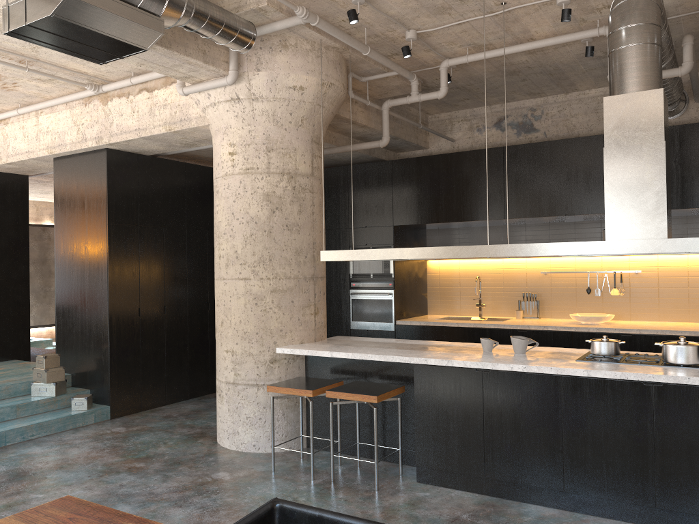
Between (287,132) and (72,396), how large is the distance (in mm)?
3852

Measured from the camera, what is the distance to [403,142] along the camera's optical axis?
26.7ft

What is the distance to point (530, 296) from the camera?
774 cm

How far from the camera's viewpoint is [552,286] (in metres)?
7.72

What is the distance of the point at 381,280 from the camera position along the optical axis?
787cm

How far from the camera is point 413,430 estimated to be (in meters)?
4.96

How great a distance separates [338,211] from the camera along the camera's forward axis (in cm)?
822

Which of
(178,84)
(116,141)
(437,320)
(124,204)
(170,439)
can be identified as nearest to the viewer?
(178,84)

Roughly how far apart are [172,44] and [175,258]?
3432 mm

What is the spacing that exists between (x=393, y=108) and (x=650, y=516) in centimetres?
548

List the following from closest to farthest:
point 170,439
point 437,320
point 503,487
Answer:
1. point 503,487
2. point 170,439
3. point 437,320

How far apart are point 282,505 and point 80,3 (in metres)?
2.83

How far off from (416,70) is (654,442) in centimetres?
442

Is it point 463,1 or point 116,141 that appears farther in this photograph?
point 116,141

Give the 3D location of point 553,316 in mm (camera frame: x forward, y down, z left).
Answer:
(7717, 700, -2597)

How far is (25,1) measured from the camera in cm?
344

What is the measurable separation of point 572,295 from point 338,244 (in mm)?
3077

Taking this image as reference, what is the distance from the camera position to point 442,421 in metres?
4.47

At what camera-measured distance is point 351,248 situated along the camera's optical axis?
26.7 ft

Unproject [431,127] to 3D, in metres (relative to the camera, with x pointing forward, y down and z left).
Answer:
(8.62, -1.92, -1.16)

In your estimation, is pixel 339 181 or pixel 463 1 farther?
pixel 339 181

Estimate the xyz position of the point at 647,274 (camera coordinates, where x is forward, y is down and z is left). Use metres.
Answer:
(7.14, 0.15, -3.52)

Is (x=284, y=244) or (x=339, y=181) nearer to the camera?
(x=284, y=244)
